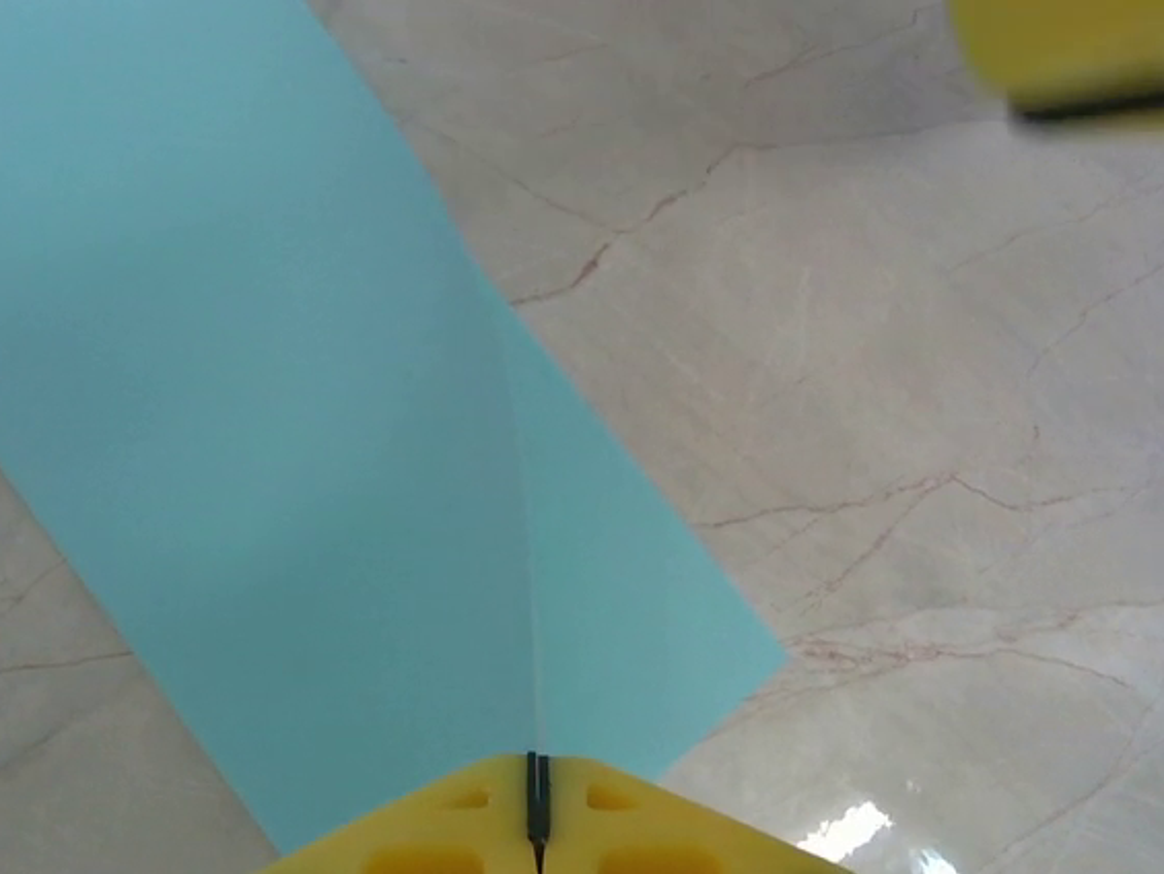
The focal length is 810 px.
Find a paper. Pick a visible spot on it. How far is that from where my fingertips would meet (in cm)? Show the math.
Where the fingertips would meet: at (541, 803), depth ≈ 9.3 cm
Paper: at (186, 283), depth ≈ 15.7 cm
Ahead = object depth - fingertip depth = 15.7 - 9.3 = 6.4 cm
Right of the fingertips ≈ -6.9 cm
Down from the fingertips ≈ -7.7 cm
Straight-line distance = sqrt(ahead^2 + right^2 + down^2) = sqrt(6.4^2 + (-6.9)^2 + (-7.7)^2) = 12.2 cm
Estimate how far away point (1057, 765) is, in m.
0.16
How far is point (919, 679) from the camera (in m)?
0.16
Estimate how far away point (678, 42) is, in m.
0.18
